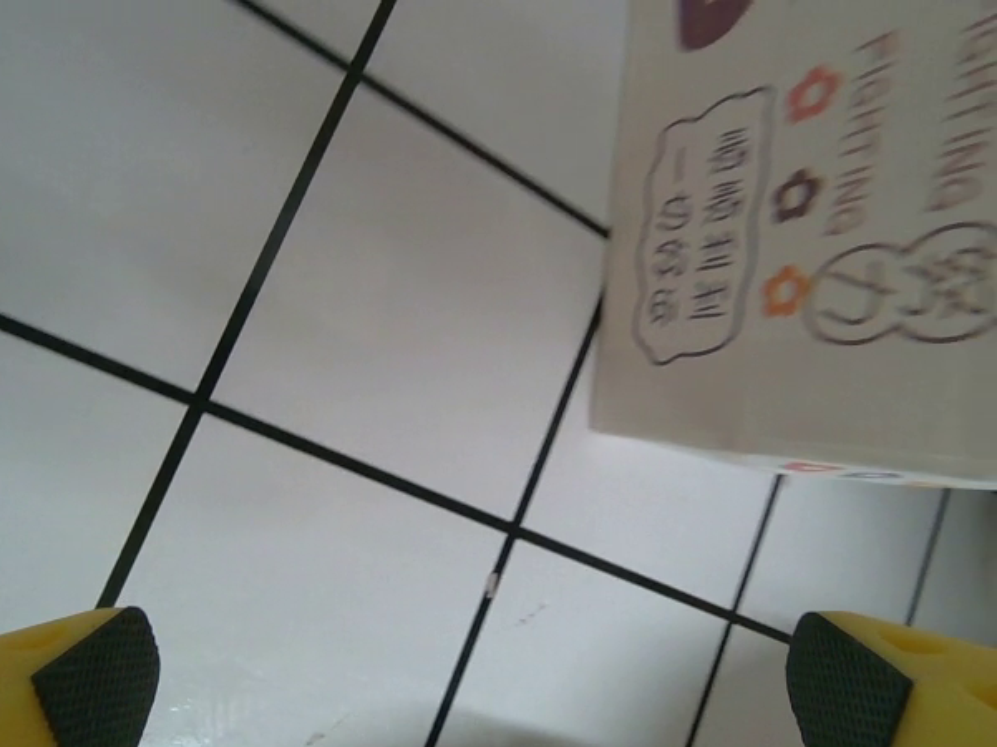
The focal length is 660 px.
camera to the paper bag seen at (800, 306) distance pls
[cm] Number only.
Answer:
14.9
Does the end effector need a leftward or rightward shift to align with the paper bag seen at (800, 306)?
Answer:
right
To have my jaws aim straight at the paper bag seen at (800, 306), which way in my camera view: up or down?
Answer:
up
